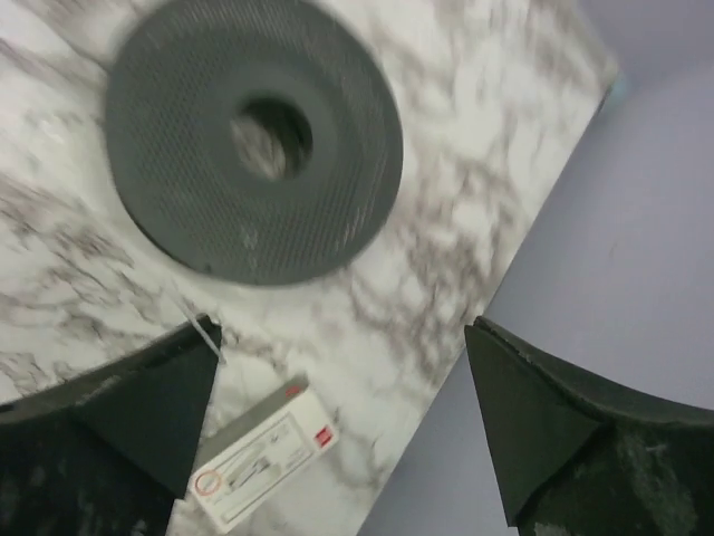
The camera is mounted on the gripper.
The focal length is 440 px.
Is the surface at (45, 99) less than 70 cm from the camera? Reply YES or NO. YES
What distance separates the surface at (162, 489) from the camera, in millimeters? 107 mm
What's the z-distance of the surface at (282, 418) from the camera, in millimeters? 328 mm
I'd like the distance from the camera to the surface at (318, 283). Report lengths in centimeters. 37.4 cm
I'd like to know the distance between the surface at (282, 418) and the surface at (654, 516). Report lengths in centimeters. 29.6 cm
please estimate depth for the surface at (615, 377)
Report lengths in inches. 14.0 in
